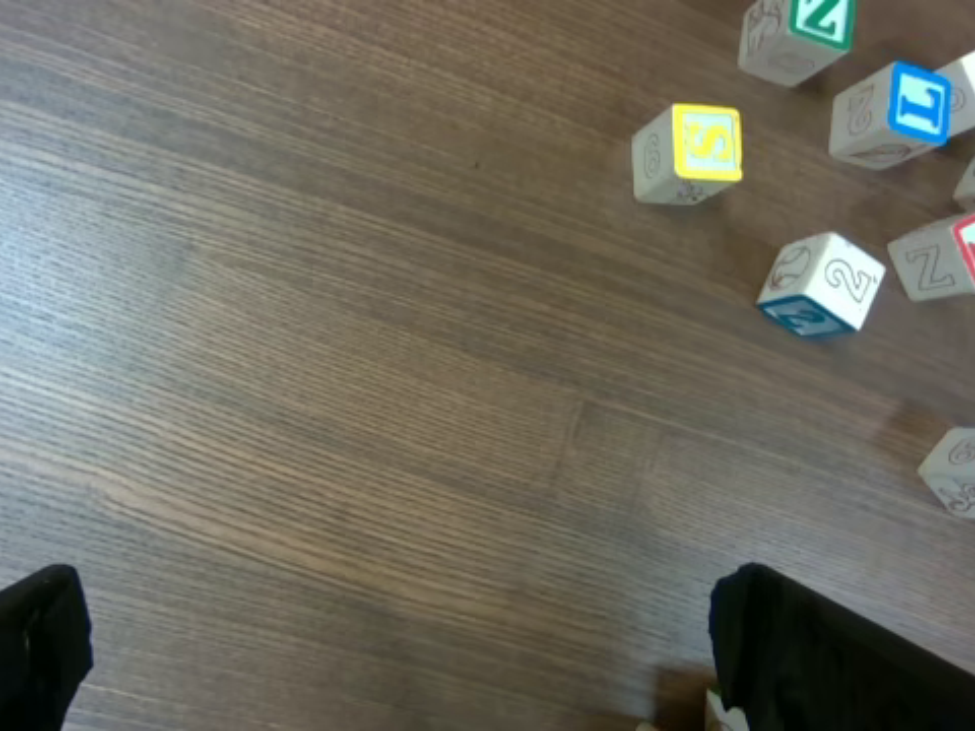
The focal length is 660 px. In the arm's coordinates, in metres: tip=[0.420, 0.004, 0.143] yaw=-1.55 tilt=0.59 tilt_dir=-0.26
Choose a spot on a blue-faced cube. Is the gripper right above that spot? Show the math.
Blue-faced cube: pixel (890, 122)
Where the gripper would land: (335, 500)
Error right in the picture: about 0.225 m
Error up in the picture: about 0.155 m
Picture right, in the arm's axes = (cos(yaw), sin(yaw)) = (cos(-1.55), sin(-1.55)) = (0.021, -1.000)
Picture up, in the arm's axes = (-sin(yaw), cos(yaw)) = (1.000, 0.021)
Move = error right * picture right + error up * picture up = 0.225 * (0.021, -1.000) + 0.155 * (1.000, 0.021) = (0.160, -0.222) m
Goal = tip + move = (0.420, 0.004) + (0.160, -0.222) = (0.580, -0.218) m
Length of the move = sqrt(0.160^2 + (-0.222)^2) = 0.274 m
Lined up (within 0.02 m)? 0.274 >= 0.02, so no
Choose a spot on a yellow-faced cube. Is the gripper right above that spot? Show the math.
Yellow-faced cube: pixel (687, 151)
Where the gripper would land: (335, 500)
Error right in the picture: about 0.130 m
Error up in the picture: about 0.133 m
Picture right, in the arm's axes = (cos(yaw), sin(yaw)) = (cos(-1.55), sin(-1.55)) = (0.021, -1.000)
Picture up, in the arm's axes = (-sin(yaw), cos(yaw)) = (1.000, 0.021)
Move = error right * picture right + error up * picture up = 0.130 * (0.021, -1.000) + 0.133 * (1.000, 0.021) = (0.136, -0.127) m
Goal = tip + move = (0.420, 0.004) + (0.136, -0.127) = (0.556, -0.123) m
Length of the move = sqrt(0.136^2 + (-0.127)^2) = 0.186 m
Lined up (within 0.02 m)? 0.186 >= 0.02, so no
